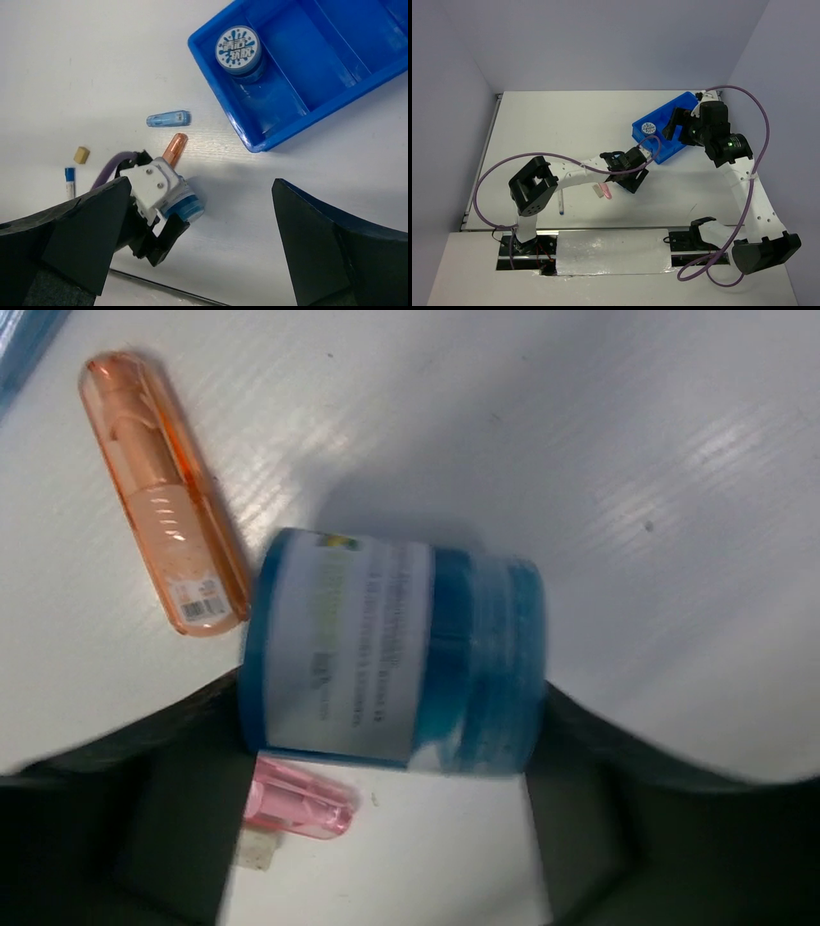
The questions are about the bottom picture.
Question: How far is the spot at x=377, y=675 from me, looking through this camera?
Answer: Approx. 4.5in

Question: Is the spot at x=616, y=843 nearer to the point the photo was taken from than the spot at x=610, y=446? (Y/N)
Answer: Y

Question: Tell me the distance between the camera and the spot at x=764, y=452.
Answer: Approx. 6.1in

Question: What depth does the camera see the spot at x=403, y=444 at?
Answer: Approx. 6.0in

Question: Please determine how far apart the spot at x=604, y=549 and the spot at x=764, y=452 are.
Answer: Approx. 2.2in

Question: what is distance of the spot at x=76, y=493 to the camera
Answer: Approx. 6.2in

